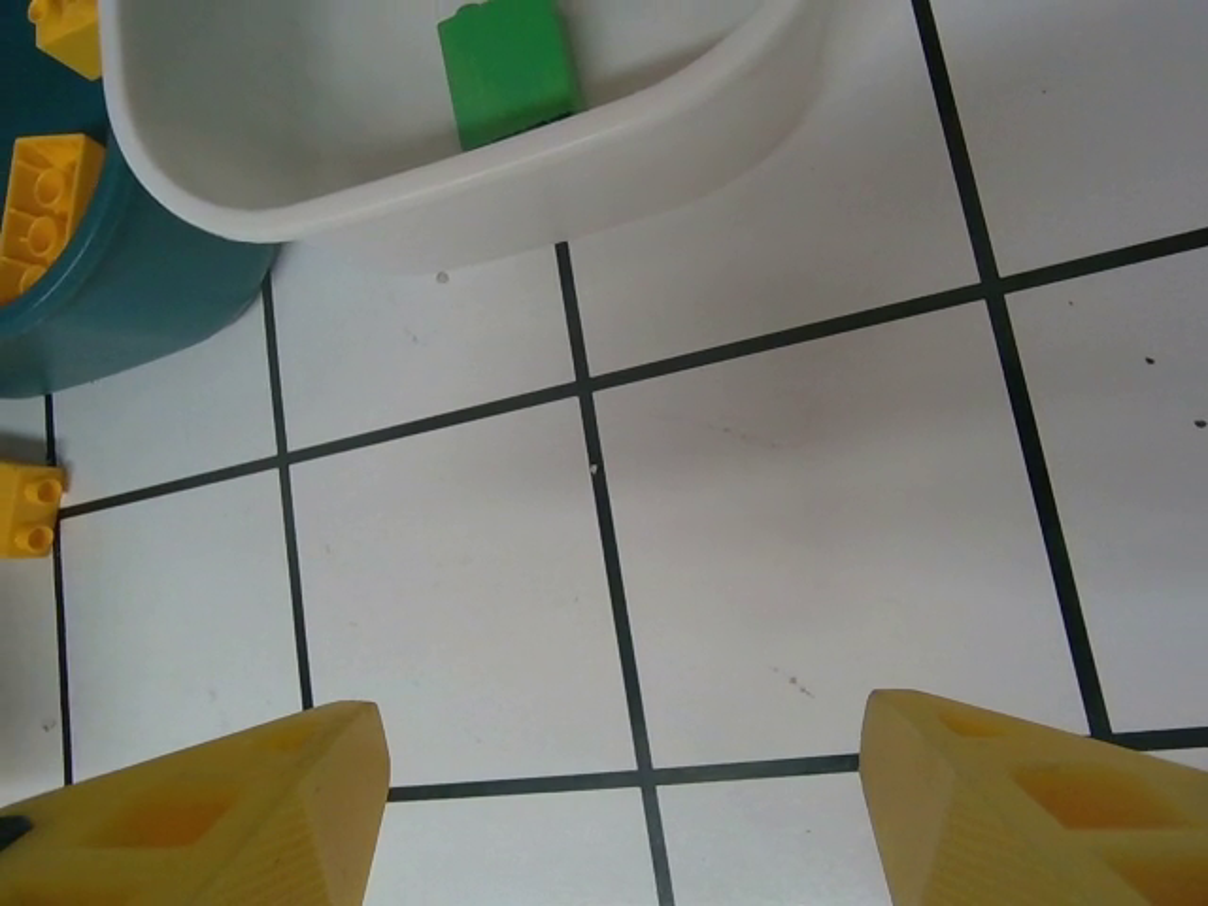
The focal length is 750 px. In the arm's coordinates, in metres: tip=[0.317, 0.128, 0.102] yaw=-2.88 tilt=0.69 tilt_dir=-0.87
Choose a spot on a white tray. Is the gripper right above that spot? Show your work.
White tray: at (642, 133)
Spot straight below the gripper: (743, 656)
Offset right in the picture: about -0.002 m
Offset up in the picture: about 0.097 m
Picture right, in the arm's axes = (cos(yaw), sin(yaw)) = (cos(-2.88), sin(-2.88)) = (-0.966, -0.259)
Picture up, in the arm's axes = (-sin(yaw), cos(yaw)) = (0.259, -0.966)
Move = offset right * picture right + offset up * picture up = -0.002 * (-0.966, -0.259) + 0.097 * (0.259, -0.966) = (0.027, -0.093) m
New position = tip + move = (0.317, 0.128) + (0.027, -0.093) = (0.344, 0.035) m
Length of the move = sqrt(0.027^2 + (-0.093)^2) = 0.097 m
Lined up (within 0.02 m)? 0.097 >= 0.02, so no
